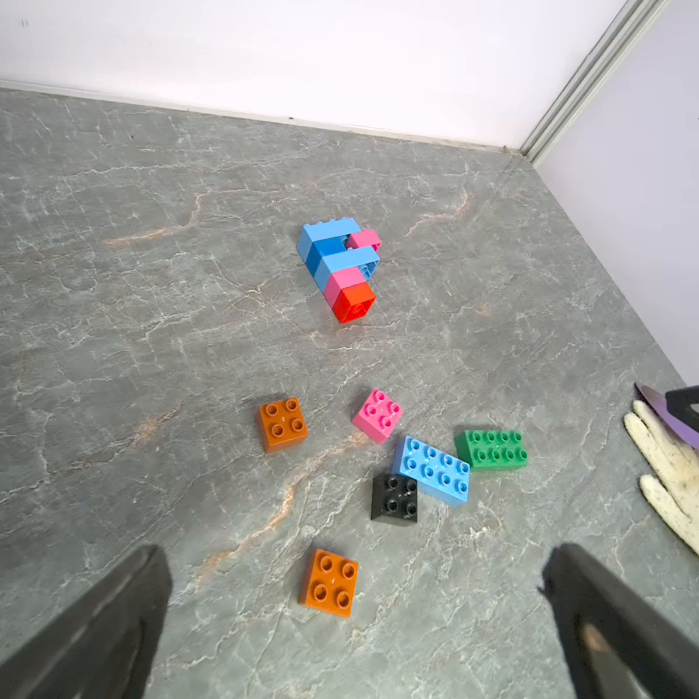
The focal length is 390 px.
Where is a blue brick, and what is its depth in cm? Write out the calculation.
Pixel: (440, 472)
Edges: (395, 453), (468, 488)
Apparent size = √((468 - 395)² + (488 - 453)²) = 81 px
True size ≈ 6.9 cm
Depth = focal length × true size / apparent size = 390 × 6.9 / 81 = 33.2 cm
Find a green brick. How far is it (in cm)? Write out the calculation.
Pixel: (487, 447)
Edges: (456, 449), (525, 449)
Apparent size = 525 - 456 = 69 px
True size ≈ 6.7 cm
Depth = focal length × true size / apparent size = 390 × 6.7 / 69 = 37.9 cm
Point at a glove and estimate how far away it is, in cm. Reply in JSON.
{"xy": [685, 498], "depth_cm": 44.3}
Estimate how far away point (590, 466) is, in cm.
42.4
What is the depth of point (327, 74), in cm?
52.2
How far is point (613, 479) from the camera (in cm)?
42.7
